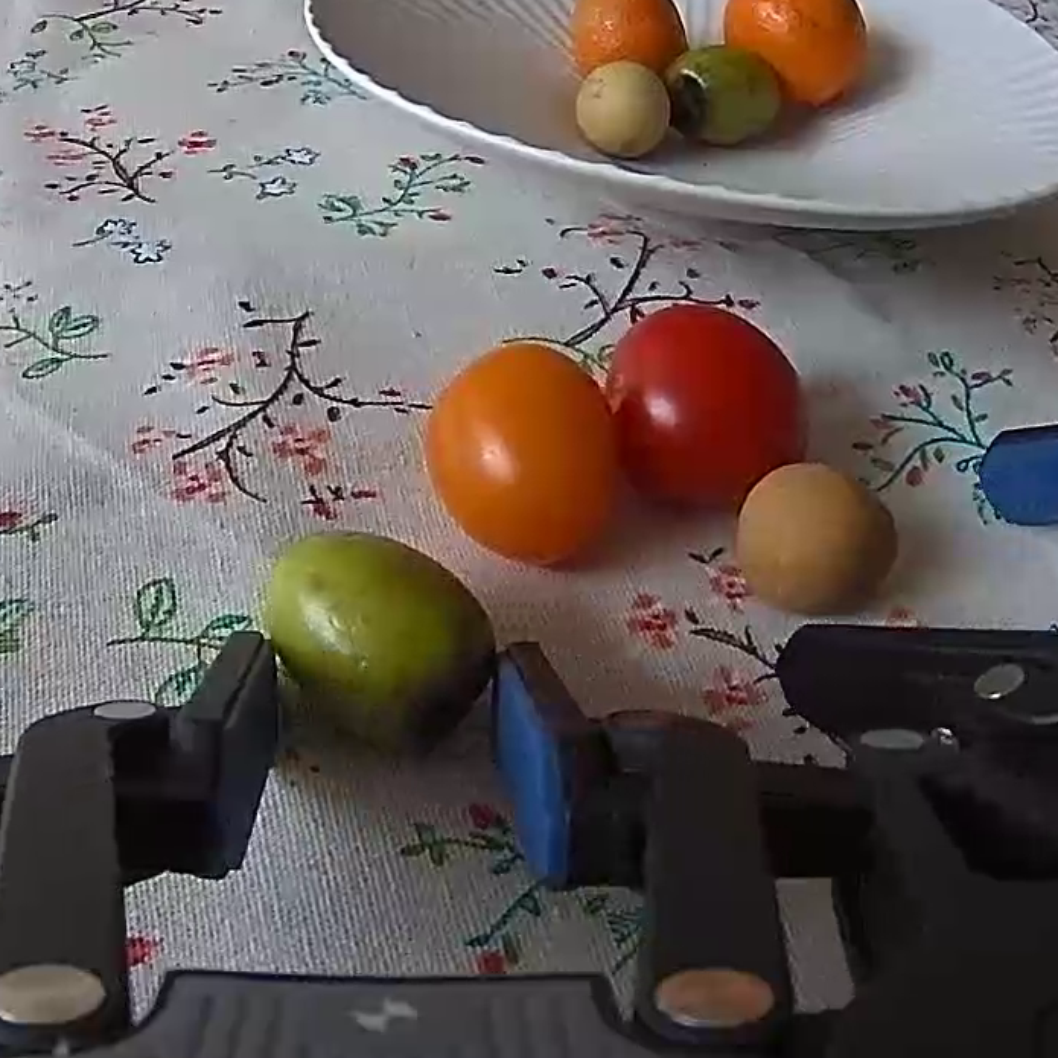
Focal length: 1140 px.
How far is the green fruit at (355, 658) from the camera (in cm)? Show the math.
Physical size ~ 2.7 cm
Edges: (317, 716), (425, 554)
Apparent size = sqrt((425 - 317)**2 + (716 - 554)**2) = 195 px
Distance from the camera = focal length * physical size / apparent size = 1140 * 2.7 / 195 = 15.8 cm
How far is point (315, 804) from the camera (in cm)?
15.4
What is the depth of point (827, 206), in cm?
19.8
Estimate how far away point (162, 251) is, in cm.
25.2
